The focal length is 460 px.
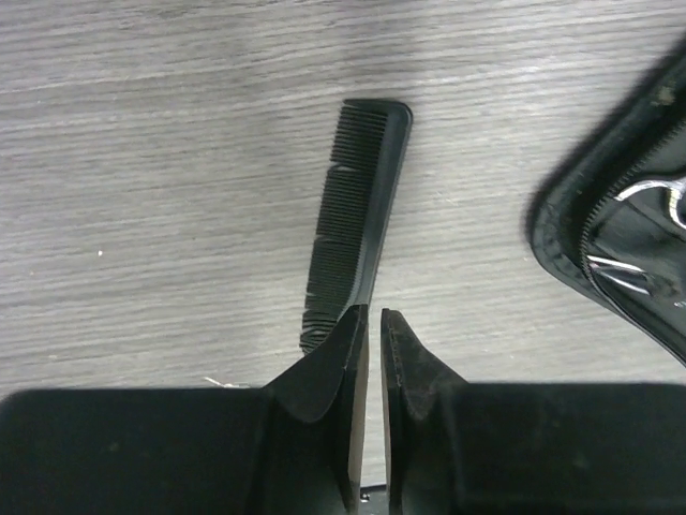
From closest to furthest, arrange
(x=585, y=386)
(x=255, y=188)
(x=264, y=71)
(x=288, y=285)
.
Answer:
1. (x=585, y=386)
2. (x=264, y=71)
3. (x=255, y=188)
4. (x=288, y=285)

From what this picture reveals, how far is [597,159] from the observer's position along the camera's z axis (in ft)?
0.449

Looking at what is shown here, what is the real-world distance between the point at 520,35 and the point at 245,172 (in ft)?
0.289

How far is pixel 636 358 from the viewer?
0.206 m

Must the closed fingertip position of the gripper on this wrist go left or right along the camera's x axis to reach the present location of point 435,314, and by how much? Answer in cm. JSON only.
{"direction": "right", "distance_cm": 2.8}

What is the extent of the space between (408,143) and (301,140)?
0.032 metres

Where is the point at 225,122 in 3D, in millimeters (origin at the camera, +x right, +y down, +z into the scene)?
(-33, -38, 135)

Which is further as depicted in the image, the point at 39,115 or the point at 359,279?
the point at 359,279

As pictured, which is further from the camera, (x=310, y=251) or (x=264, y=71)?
(x=310, y=251)

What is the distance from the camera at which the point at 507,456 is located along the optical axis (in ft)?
0.100

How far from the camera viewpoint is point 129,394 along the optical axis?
0.117 ft

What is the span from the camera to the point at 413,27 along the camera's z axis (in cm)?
12.1

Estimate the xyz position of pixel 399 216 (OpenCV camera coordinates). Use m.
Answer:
(0.019, -0.014, 0.156)

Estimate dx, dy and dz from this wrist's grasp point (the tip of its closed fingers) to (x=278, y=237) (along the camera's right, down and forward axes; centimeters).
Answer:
(-3.1, -2.5, 1.1)

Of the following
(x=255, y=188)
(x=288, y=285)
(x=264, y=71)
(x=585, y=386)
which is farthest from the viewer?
(x=288, y=285)

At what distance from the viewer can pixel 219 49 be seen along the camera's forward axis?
123 millimetres

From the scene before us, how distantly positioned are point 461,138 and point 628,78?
0.168ft

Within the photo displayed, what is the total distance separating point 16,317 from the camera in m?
0.178

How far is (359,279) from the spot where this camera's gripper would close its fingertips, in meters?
0.022

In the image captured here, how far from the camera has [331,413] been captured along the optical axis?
6.8 centimetres

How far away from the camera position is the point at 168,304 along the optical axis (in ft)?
0.579

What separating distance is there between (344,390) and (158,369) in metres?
0.138

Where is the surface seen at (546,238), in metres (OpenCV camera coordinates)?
(0.070, -0.006, 0.153)

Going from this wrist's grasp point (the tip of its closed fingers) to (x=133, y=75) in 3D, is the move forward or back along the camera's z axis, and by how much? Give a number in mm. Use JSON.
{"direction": "back", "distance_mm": 22}

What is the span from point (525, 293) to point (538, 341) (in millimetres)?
31

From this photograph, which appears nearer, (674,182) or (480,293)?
(674,182)

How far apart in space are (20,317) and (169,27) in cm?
12.4
